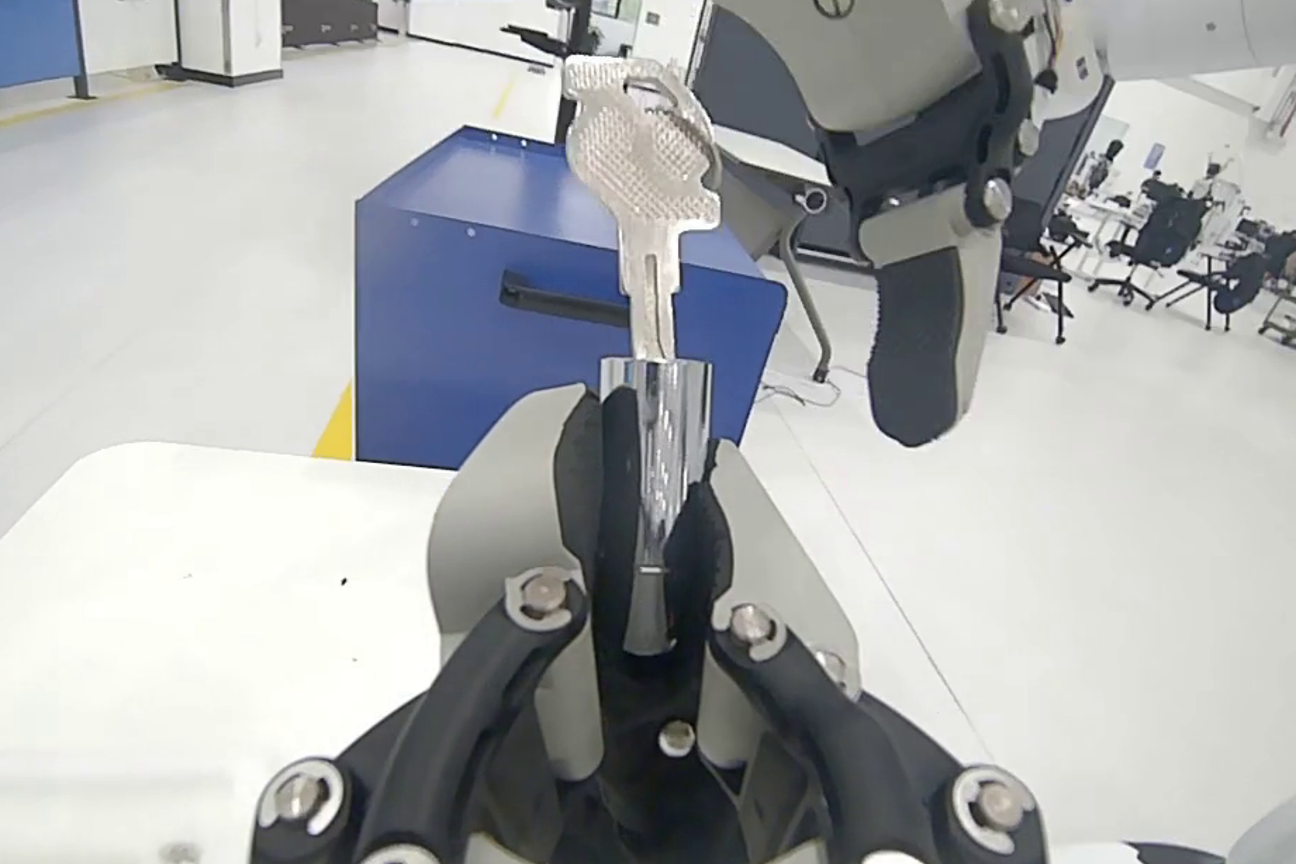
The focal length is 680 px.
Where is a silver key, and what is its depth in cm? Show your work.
Pixel: (642, 156)
Opposite edges: (639, 59), (648, 359)
Span in pixels = sqrt((648 - 639)**2 + (359 - 59)**2) = 300 px
Real span ~ 5.2 cm
Depth = focal length * real span / span in pixels = 680 * 5.2 / 300 = 11.8 cm
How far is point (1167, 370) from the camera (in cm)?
415.3
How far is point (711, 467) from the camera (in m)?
0.116
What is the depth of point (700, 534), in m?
0.107
